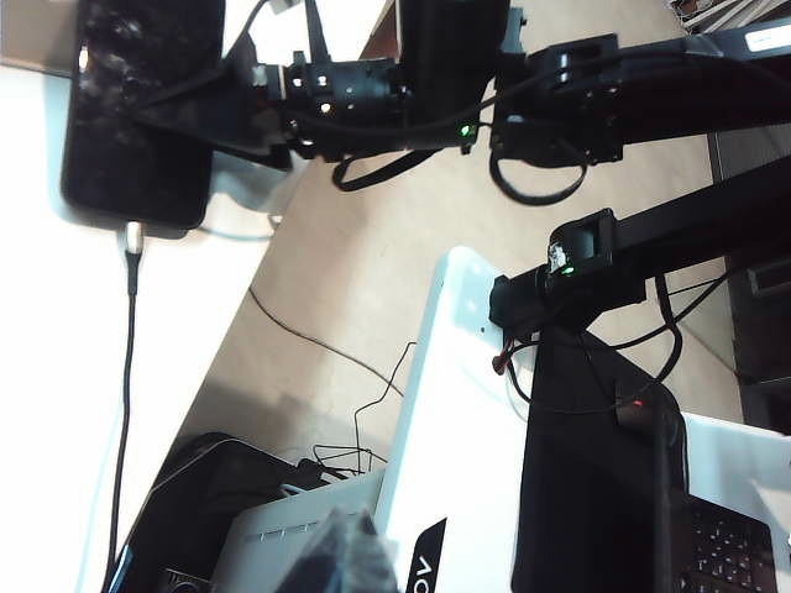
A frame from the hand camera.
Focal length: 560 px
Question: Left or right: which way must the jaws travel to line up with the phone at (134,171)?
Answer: Left

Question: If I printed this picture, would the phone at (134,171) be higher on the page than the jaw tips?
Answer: Yes

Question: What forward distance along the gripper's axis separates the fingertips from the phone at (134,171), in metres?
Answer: 0.262 metres

